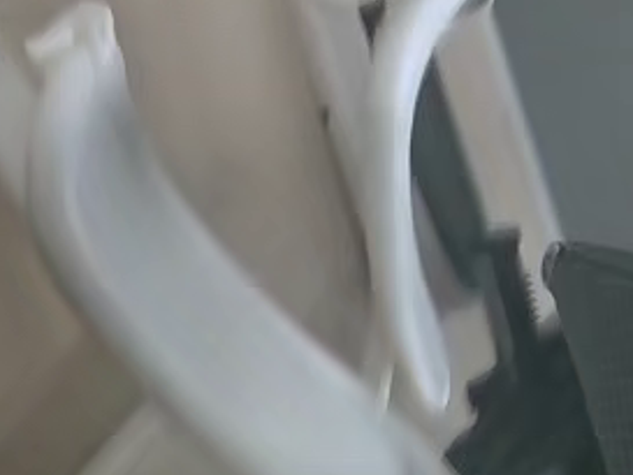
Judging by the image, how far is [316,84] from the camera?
332 mm

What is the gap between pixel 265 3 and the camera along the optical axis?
316mm

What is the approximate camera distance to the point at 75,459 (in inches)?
5.52

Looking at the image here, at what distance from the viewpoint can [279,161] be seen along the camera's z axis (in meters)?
0.282

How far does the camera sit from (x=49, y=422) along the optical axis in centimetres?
13.7

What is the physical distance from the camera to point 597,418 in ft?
0.318

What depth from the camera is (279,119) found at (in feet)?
0.964

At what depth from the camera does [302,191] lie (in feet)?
0.955
